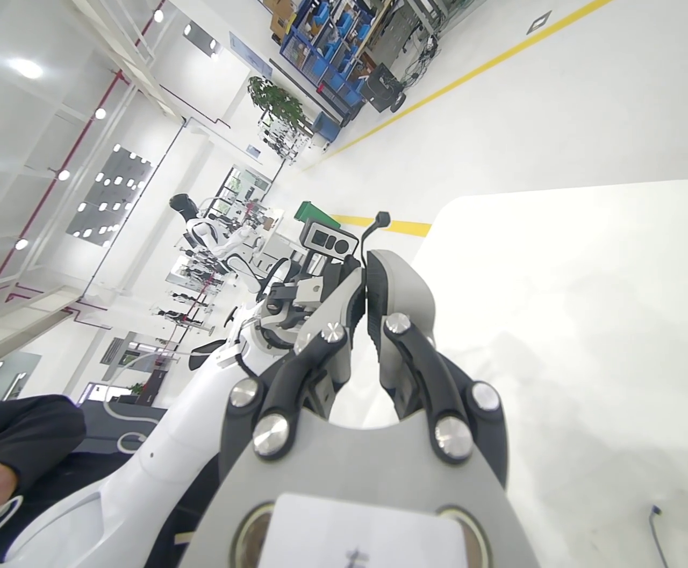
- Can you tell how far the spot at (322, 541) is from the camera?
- approx. 4.5 centimetres
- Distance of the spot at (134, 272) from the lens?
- approx. 567.0 centimetres
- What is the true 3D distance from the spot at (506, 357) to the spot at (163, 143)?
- approx. 816.3 centimetres
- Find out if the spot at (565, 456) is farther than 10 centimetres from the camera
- yep
